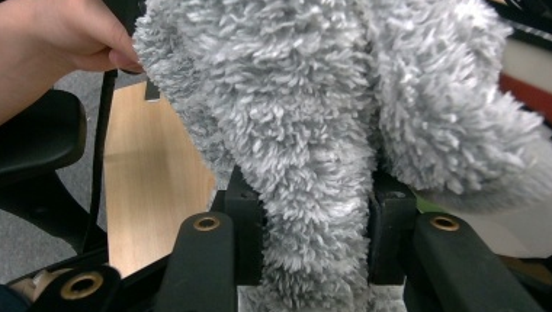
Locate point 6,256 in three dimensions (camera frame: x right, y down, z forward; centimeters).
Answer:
(-84.6, 31.5, 99.9)

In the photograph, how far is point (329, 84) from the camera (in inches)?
2.82

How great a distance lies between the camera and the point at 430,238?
0.066 meters

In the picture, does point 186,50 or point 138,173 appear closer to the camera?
point 186,50

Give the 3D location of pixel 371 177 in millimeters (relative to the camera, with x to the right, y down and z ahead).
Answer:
(25, 6, 82)

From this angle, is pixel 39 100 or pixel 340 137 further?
pixel 39 100

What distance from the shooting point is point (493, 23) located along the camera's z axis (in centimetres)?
6.4

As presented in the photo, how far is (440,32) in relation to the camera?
0.065 metres

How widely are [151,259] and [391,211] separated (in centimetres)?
32.6

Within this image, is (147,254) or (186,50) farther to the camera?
(147,254)

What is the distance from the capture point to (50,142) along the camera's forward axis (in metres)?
0.288

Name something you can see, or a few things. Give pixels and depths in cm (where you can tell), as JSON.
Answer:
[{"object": "board", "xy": [548, 222]}, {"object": "cloth", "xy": [315, 76], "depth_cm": 7.0}]

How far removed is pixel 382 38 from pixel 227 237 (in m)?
0.054

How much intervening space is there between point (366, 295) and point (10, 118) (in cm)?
35.1

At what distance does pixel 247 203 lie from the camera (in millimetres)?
77

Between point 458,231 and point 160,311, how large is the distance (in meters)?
0.062

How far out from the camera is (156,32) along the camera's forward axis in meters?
0.081

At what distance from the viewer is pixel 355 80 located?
72 mm
